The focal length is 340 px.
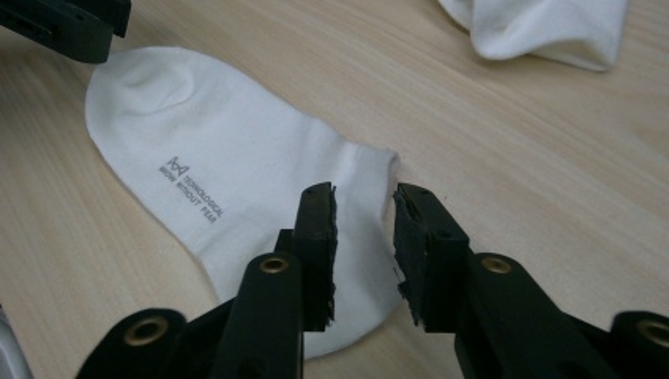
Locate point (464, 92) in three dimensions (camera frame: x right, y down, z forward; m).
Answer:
(0.063, -0.047, 0.164)

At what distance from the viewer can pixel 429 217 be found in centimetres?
7.9

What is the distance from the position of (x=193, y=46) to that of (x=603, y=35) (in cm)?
21.1

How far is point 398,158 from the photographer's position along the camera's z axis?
15.3 cm

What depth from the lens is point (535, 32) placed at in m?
0.15

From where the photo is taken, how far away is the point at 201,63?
0.18 metres

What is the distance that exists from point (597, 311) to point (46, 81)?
11.73 inches

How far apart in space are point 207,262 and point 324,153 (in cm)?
6.8

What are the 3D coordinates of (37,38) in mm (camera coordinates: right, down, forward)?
(-128, -65, 147)

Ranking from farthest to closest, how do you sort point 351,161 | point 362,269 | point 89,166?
point 89,166
point 351,161
point 362,269

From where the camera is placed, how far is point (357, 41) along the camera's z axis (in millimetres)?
187

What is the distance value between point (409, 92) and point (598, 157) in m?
0.09

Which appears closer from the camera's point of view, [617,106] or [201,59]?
[617,106]

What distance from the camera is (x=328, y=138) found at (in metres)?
0.16

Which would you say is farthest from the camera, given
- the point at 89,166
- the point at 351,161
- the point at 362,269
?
the point at 89,166

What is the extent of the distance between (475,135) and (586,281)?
71mm

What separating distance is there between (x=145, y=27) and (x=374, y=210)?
0.19 meters

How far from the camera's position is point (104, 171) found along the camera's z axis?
0.17 metres

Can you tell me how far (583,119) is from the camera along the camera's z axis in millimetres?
151

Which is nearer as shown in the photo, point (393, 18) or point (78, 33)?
point (78, 33)

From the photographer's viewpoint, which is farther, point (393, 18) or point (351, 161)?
point (393, 18)

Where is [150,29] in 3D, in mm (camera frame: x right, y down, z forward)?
(-114, -101, 213)

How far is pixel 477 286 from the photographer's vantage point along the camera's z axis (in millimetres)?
64
